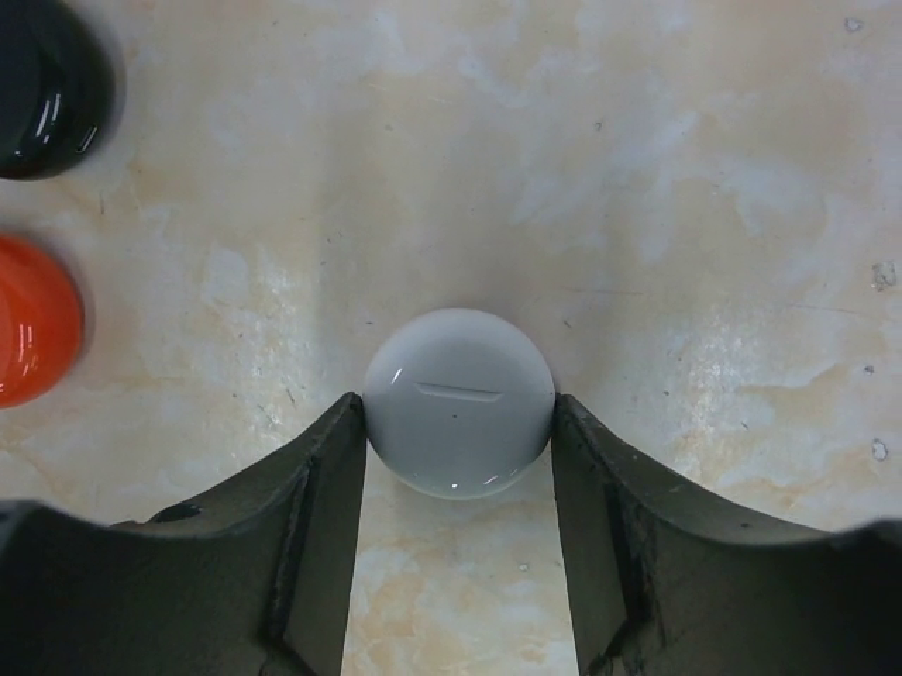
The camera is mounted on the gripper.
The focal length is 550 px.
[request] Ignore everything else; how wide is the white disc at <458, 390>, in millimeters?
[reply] 46 mm
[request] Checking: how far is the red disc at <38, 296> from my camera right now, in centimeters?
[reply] 14.5 cm
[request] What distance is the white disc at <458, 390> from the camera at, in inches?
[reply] 5.1 in
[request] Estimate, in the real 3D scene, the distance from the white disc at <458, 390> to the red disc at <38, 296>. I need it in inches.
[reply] 4.5 in
